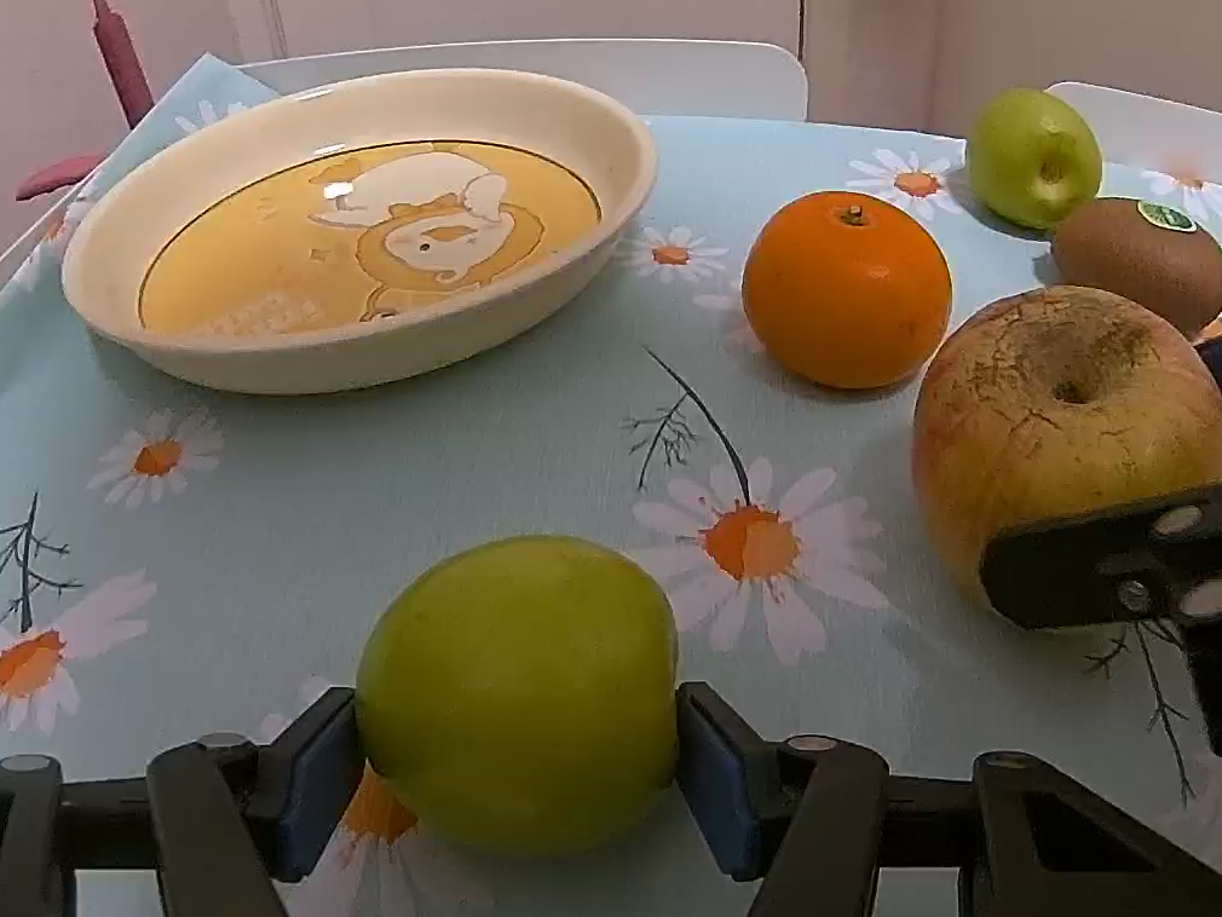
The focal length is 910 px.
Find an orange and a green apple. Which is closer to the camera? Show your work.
Orange: at (843, 288), depth ≈ 21.2 cm
Green apple: at (514, 681), depth ≈ 12.4 cm
Compare the depths: 12.4 < 21.2
Answer: green apple
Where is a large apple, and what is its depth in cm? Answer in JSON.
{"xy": [1065, 398], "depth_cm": 15.4}
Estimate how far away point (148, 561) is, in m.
0.22
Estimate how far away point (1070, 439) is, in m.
0.14
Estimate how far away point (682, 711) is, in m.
0.13
